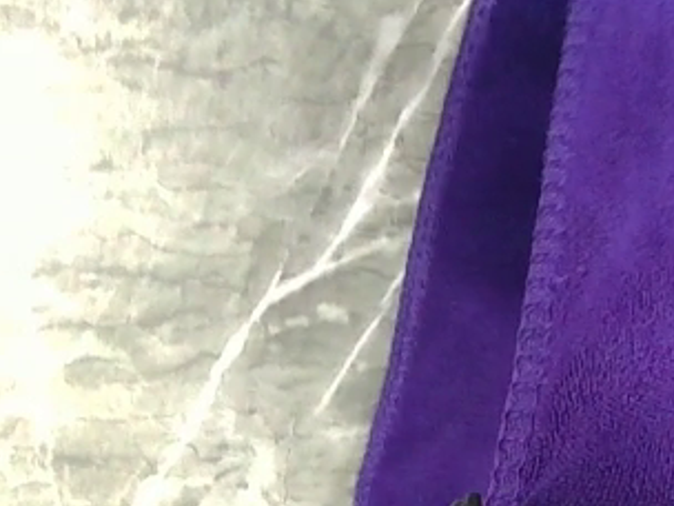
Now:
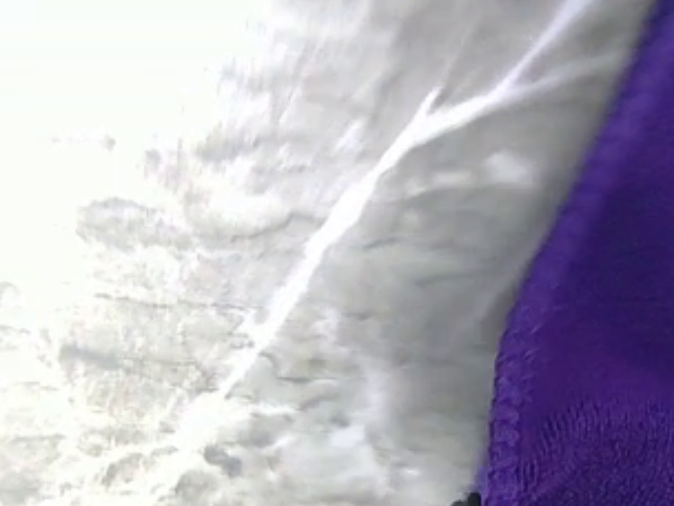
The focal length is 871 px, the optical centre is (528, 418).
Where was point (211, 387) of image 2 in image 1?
[154, 471]
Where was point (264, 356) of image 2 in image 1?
[188, 446]
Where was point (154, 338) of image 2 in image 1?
[114, 443]
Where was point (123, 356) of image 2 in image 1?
[94, 457]
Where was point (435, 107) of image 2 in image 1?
[280, 282]
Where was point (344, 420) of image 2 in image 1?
[245, 484]
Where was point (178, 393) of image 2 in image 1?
[132, 478]
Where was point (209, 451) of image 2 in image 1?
out of view
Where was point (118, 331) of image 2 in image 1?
[91, 441]
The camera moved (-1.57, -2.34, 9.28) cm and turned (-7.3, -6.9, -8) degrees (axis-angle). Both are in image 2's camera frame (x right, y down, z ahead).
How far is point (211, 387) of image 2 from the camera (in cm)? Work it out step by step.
Match in image 1: (154, 471)
Lens distortion: small
Without the rotation = (154, 471) rotated by (7.3, 6.9, 8) degrees = (275, 317)
Shift in y = 317 - 387 = -70 px
Pixels from centre = 317 - 418 = -101 px
Depth = (focal length × move down - pixels from centre × move ahead) / shift = (871 × (-2.34) - (-101) × 9.28) / (-70) = (-2038.14 - (-937.28)) / (-70) = -1100.86 / (-70) = 15.7 cm
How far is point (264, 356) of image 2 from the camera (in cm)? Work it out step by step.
Match in image 1: (188, 446)
Lens distortion: small
Without the rotation = (188, 446) rotated by (7.3, 6.9, 8) degrees = (309, 297)
Shift in y = 297 - 356 = -59 px
Pixels from centre = 297 - 418 = -121 px
Depth = (focal length × move down - pixels from centre × move ahead) / shift = (871 × (-2.34) - (-121) × 9.28) / (-59) = (-2038.14 - (-1122.88)) / (-59) = -915.26 / (-59) = 15.5 cm
